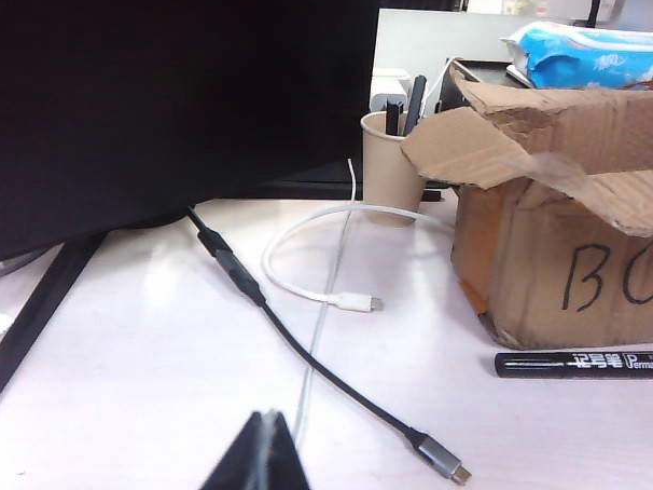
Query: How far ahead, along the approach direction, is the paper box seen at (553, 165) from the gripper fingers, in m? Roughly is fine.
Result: Approx. 0.18 m
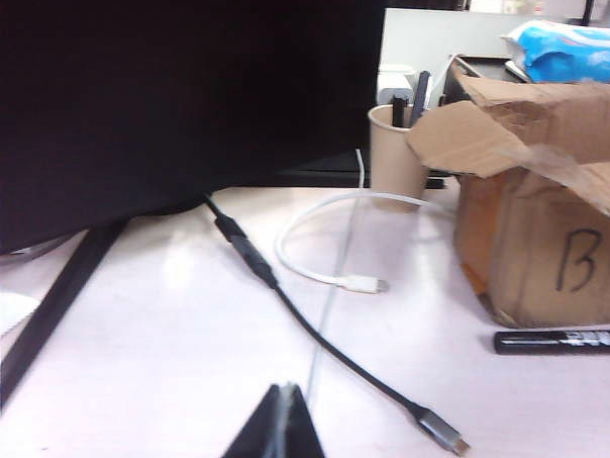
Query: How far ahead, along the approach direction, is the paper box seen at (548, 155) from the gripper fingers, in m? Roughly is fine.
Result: Approx. 0.17 m
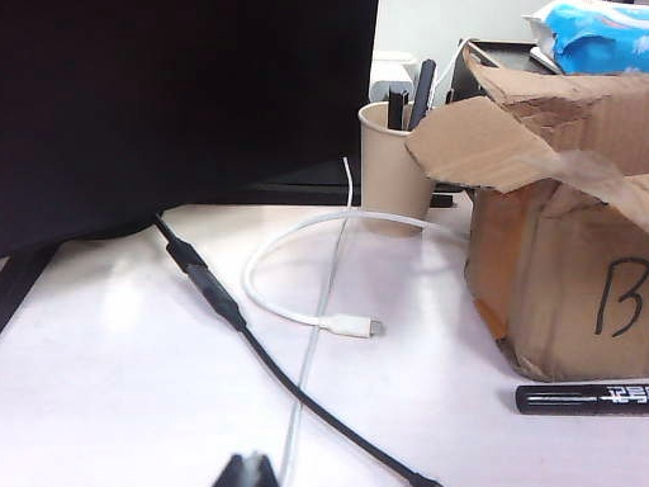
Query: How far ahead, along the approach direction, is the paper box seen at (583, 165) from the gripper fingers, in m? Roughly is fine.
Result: Approx. 0.18 m
